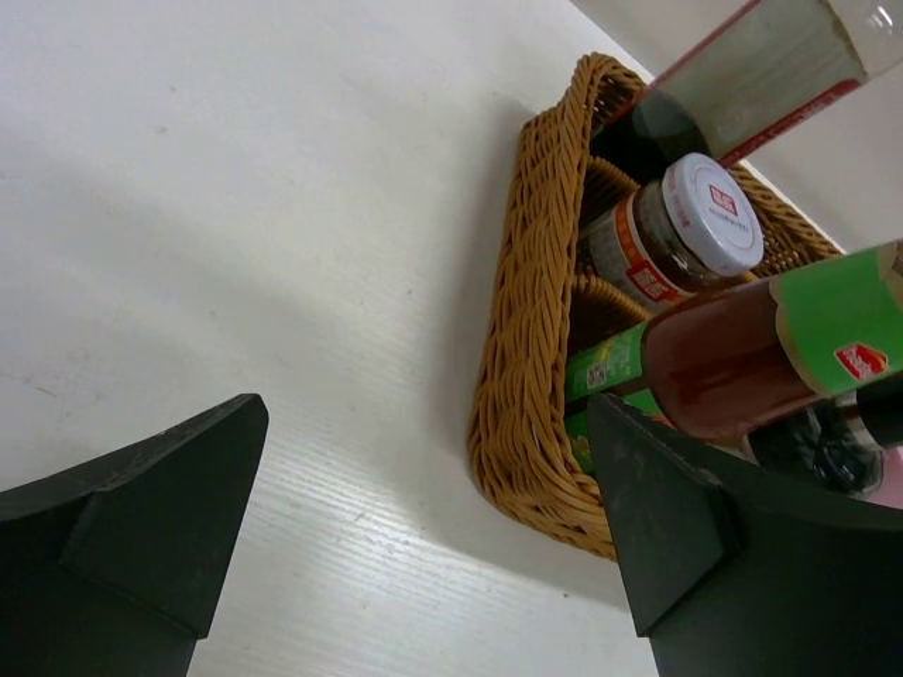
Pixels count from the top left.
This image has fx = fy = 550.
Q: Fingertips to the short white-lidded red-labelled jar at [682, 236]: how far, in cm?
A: 16.3 cm
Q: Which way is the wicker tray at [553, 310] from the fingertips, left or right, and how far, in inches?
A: 2.0 in to the right
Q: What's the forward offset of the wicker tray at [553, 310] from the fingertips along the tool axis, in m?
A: 0.076 m
